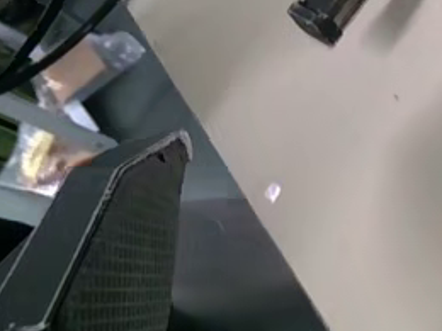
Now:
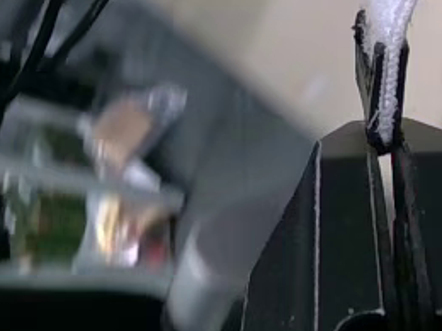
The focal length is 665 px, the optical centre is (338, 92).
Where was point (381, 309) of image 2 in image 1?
on the gripper
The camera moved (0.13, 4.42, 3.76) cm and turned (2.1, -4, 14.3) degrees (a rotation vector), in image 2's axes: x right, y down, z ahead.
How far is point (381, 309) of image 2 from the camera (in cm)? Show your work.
Match in image 1: it moves with the camera, so can't triangulate
Depth ≈ 6.3 cm
